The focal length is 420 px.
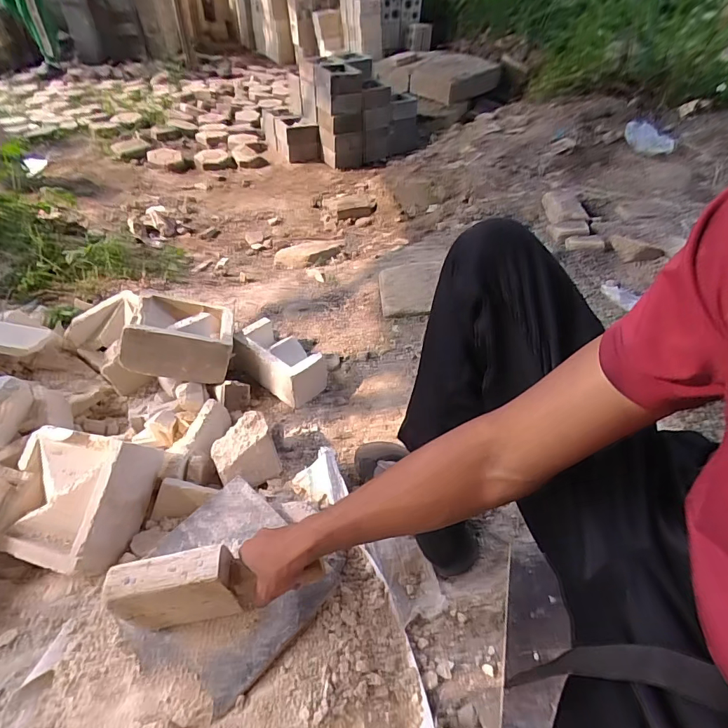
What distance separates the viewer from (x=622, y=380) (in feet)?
0.97

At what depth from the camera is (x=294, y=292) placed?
1230 mm

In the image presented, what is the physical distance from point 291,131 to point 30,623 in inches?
105.22

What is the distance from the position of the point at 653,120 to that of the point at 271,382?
236.1 centimetres

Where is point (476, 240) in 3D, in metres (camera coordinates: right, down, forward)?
(0.126, -0.139, 0.478)

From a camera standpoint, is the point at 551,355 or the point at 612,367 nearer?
the point at 612,367

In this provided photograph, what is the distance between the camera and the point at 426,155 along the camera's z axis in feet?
6.86

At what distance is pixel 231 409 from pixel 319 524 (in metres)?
0.50

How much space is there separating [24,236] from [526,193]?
1793 mm

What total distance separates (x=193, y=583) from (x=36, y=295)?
3.571ft

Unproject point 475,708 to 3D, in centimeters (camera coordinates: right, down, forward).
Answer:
(14.5, 44.7, 54.1)

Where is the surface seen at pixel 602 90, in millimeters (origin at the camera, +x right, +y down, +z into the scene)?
(1267, -1449, 2279)

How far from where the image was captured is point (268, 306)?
113.4cm

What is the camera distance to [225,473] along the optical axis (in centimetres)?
72.9

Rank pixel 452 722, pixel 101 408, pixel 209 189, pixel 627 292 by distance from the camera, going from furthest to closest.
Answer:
pixel 209 189 > pixel 627 292 > pixel 101 408 > pixel 452 722

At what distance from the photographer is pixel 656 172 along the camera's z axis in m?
1.79

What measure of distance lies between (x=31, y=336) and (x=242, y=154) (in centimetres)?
205.4

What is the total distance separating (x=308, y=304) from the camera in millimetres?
1187

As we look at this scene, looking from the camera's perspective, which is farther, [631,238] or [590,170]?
[590,170]

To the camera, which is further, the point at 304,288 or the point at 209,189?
the point at 209,189

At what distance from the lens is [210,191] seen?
2344 mm

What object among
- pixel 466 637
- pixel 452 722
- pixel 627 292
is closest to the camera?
pixel 452 722

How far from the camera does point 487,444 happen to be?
1.222ft
